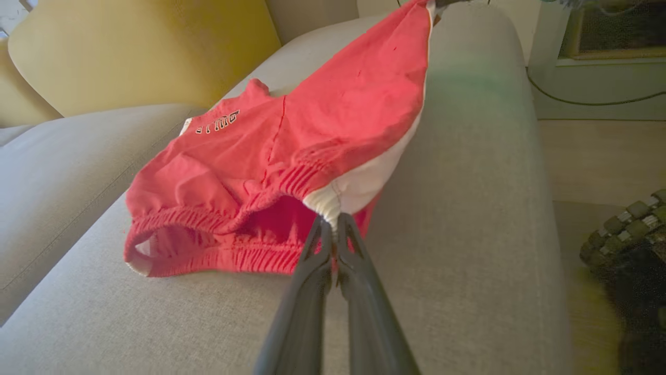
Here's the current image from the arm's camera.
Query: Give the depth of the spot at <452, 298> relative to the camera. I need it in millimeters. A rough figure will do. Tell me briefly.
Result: Maybe 159 millimetres.
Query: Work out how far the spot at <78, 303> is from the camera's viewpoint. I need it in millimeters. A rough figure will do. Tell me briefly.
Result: About 212 millimetres.
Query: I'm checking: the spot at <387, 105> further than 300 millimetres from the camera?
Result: No.
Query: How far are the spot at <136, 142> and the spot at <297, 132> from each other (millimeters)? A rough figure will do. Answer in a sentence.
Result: The distance is about 475 millimetres.
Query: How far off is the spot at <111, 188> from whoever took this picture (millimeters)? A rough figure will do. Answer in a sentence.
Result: It's roughly 475 millimetres from the lens.
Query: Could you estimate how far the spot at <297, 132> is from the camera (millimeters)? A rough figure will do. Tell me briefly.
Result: 266 millimetres.
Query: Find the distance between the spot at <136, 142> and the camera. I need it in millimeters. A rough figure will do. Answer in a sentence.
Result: The depth is 535 millimetres.
